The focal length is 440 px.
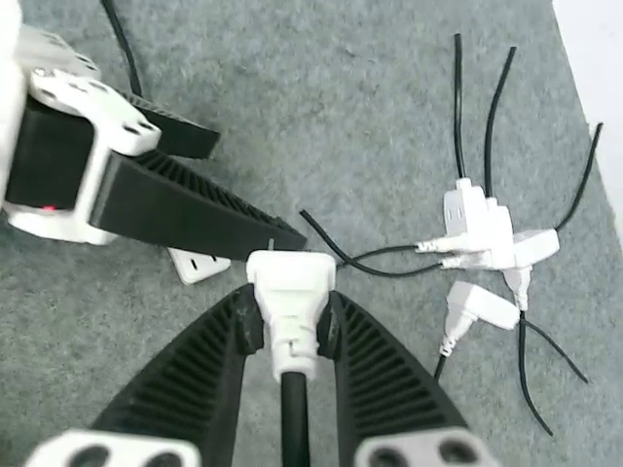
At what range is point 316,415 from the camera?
0.308 metres

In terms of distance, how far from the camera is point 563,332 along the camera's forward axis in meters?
0.400

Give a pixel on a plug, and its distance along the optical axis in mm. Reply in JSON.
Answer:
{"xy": [290, 282], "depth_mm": 124}

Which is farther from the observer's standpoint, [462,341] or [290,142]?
[462,341]

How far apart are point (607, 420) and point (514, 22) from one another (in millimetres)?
382

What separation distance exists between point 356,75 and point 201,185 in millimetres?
225

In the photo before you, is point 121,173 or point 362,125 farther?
point 362,125

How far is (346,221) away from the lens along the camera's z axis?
319 millimetres

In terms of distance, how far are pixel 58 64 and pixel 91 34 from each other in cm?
15.3

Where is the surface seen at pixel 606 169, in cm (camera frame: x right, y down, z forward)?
(27.1, -6.1, 41.8)

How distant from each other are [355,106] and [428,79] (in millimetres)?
70

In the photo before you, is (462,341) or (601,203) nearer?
(462,341)

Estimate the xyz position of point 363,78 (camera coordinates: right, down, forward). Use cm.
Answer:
(3.2, -11.6, 32.6)

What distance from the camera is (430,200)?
347mm

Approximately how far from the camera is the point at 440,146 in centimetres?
35.1

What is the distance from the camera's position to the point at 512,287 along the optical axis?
36.2 cm

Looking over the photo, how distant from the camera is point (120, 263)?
264 mm

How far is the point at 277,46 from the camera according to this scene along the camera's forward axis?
11.88 inches
